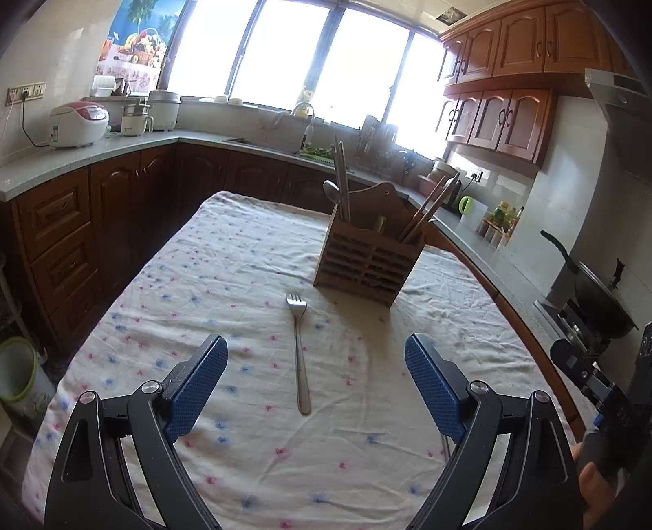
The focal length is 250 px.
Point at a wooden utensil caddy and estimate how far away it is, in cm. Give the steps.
Position in the image: (363, 262)
Opposite edges: (359, 295), (390, 184)
Apparent size = √((390 - 359)² + (295 - 184)²) = 115 px
Real size ≈ 19.0 cm
Distance from the camera = focal length · real size / apparent size = 250 · 19.0 / 115 = 41.3 cm
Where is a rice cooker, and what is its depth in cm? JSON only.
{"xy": [164, 102], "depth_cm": 119.8}
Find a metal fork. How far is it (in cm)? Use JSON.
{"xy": [297, 306], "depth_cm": 32.8}
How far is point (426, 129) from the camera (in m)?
1.765
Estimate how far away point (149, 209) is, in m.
1.156
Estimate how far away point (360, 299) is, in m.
0.406
